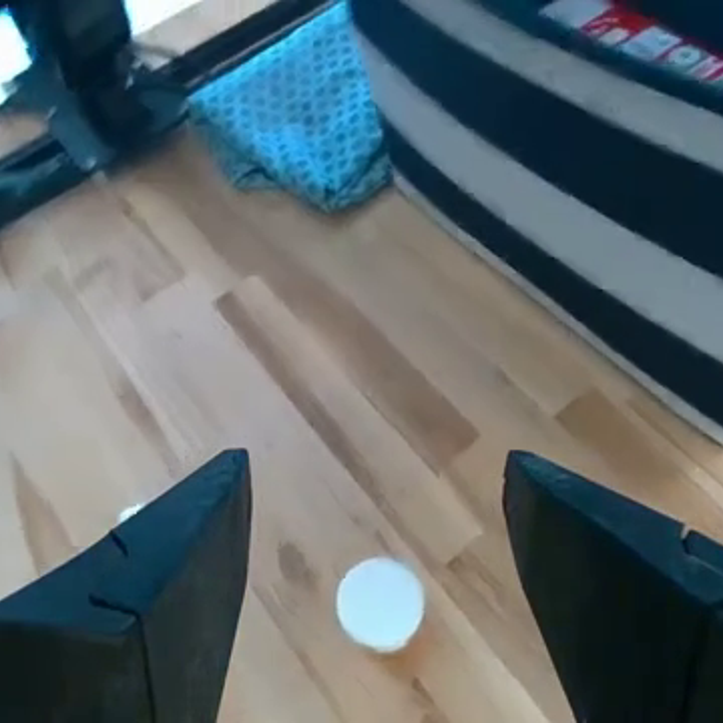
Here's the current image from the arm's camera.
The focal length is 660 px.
> Moving forward 43 centimeters along where it's aimed, does the hand stay short of the small white bottle?
no
> Please tell me if, in the camera image, the end effector must shift up or down to be aimed at the small white bottle.
down
